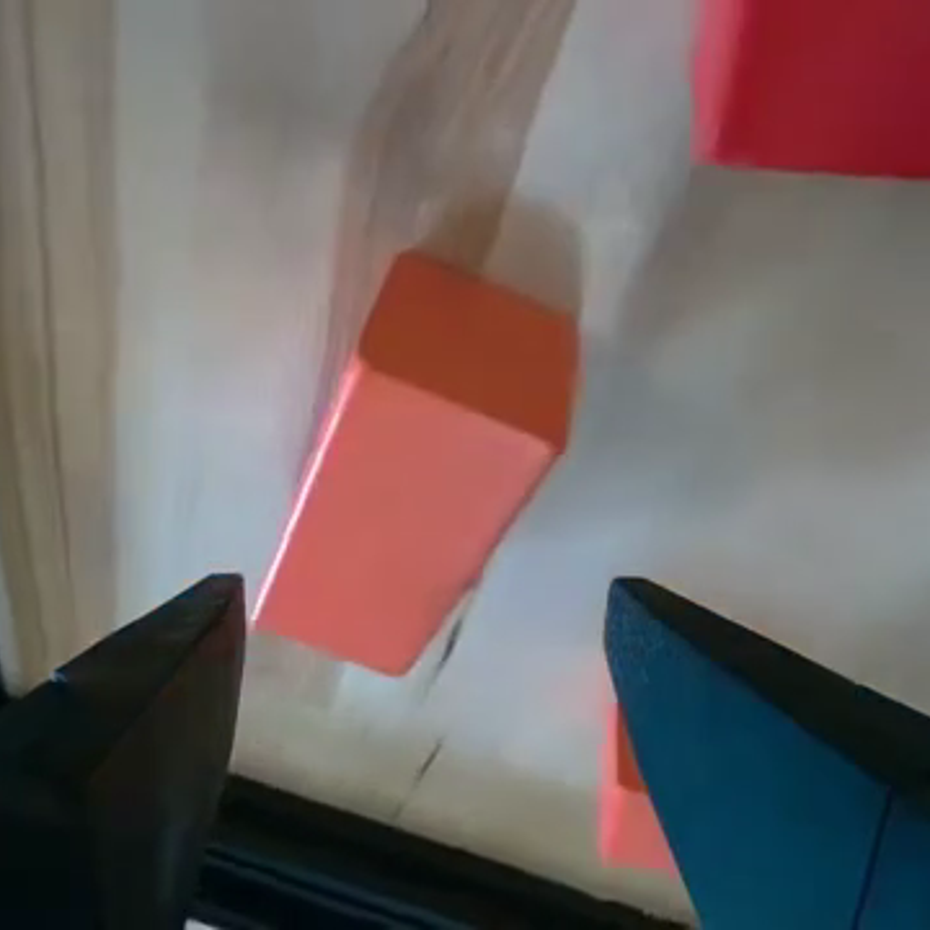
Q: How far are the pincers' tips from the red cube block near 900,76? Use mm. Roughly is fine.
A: 74 millimetres
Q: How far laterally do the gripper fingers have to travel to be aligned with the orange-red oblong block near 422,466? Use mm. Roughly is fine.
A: left 3 millimetres
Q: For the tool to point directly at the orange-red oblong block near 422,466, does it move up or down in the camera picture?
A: up
